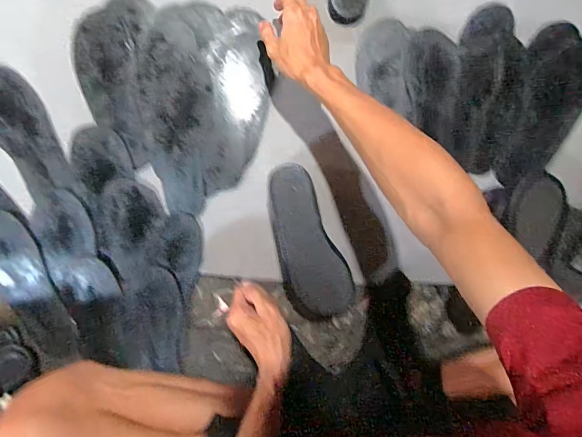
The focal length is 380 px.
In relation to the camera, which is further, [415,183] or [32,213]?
[32,213]

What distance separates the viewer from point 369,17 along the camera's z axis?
629 millimetres

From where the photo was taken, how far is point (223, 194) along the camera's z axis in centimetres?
64.5

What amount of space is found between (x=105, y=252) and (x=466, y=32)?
2.387 ft

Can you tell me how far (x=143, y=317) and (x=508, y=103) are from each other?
74.6 centimetres

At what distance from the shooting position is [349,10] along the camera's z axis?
2.048 feet

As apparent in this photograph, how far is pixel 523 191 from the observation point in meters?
0.666

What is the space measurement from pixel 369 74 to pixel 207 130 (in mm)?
291

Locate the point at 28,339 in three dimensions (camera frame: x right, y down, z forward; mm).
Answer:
(-449, 207, 651)

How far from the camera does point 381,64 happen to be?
64.6 centimetres

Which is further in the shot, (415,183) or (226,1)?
(226,1)

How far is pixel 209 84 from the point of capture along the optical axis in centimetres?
62.1

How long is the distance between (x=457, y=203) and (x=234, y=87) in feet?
1.348

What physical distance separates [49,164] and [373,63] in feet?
1.849

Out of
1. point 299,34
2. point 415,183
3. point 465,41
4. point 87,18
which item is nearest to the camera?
point 415,183

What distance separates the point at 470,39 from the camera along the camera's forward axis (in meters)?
0.661

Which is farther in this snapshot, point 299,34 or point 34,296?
point 34,296

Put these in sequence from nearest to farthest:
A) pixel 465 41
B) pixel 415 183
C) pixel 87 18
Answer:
pixel 415 183, pixel 87 18, pixel 465 41

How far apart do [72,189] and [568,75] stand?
87.7 cm

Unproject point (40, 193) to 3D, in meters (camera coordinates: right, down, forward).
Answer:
(-0.412, -0.041, 0.625)

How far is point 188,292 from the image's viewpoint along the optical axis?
0.673 m

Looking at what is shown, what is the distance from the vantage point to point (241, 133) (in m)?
0.630

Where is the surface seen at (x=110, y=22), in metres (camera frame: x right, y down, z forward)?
(-0.284, -0.308, 0.599)
